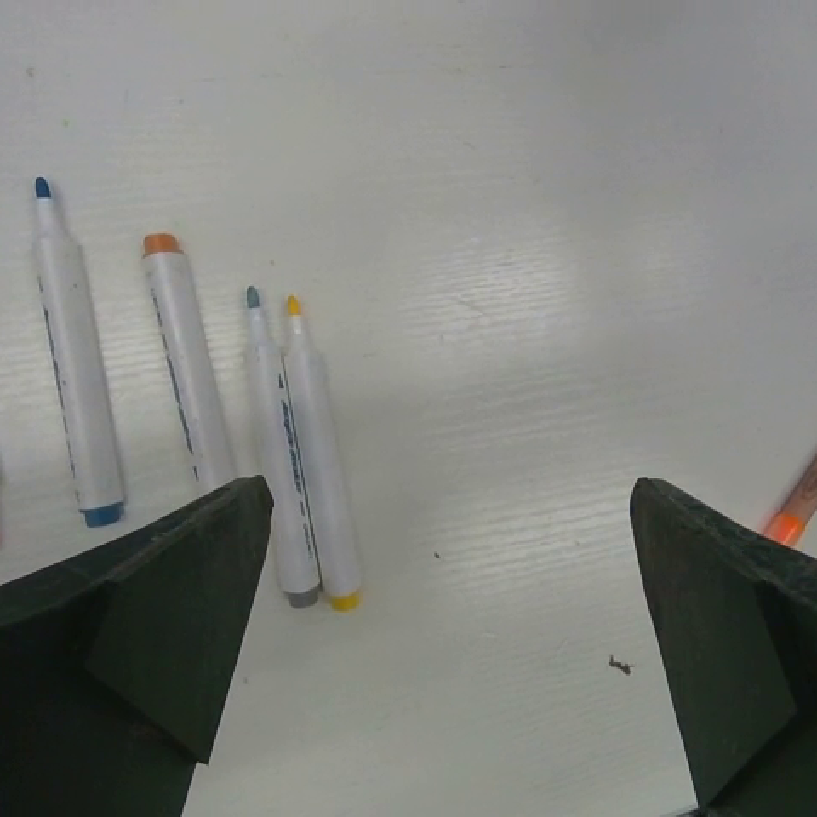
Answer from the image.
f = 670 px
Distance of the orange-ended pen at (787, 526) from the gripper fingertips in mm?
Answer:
199 millimetres
